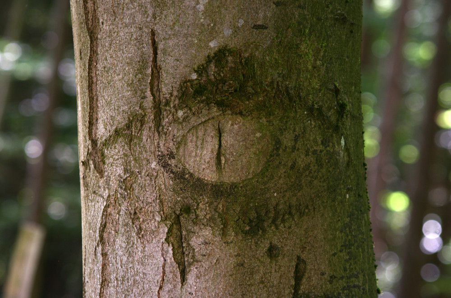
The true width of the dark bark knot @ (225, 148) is 0.098m.
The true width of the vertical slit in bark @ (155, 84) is 0.011m.
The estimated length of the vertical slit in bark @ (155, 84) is 0.117m.
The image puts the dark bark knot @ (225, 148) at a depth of 0.561m.
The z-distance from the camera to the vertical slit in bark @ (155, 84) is 0.574m.
